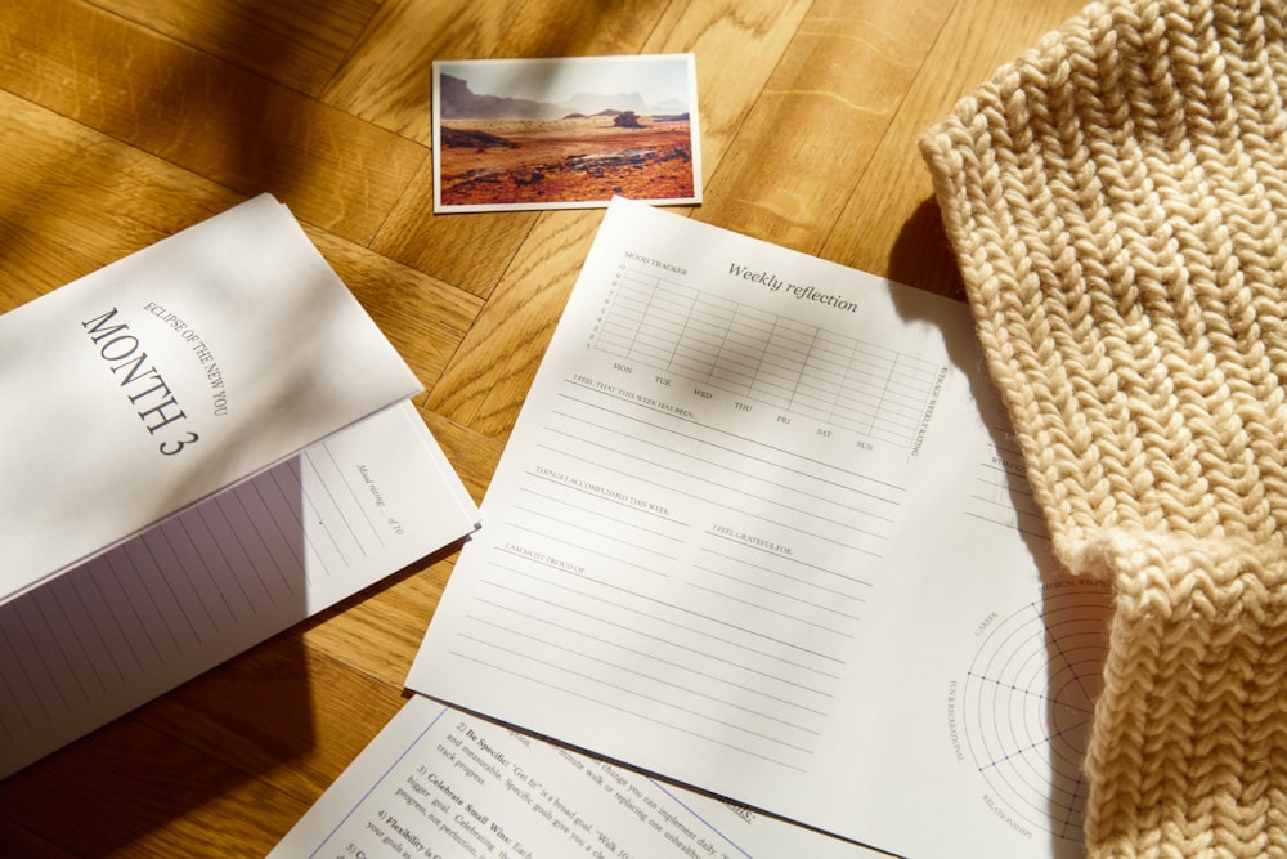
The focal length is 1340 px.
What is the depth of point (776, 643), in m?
0.68
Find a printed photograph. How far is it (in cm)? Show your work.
Pixel: (565, 132)
Opposite edges: (434, 137), (696, 126)
Apparent size = √((696 - 434)² + (137 - 126)²) = 262 px
Actual size ≈ 14.5 cm
Depth = focal length · actual size / apparent size = 1340 · 14.5 / 262 = 74.2 cm
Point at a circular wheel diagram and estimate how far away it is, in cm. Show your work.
Pixel: (1039, 705)
Opposite edges: (1023, 821), (1054, 589)
Apparent size = √((1054 - 1023)² + (821 - 589)²) = 234 px
Actual size ≈ 11.7 cm
Depth = focal length · actual size / apparent size = 1340 · 11.7 / 234 = 67.0 cm
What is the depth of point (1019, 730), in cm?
67.1
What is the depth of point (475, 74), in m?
0.75
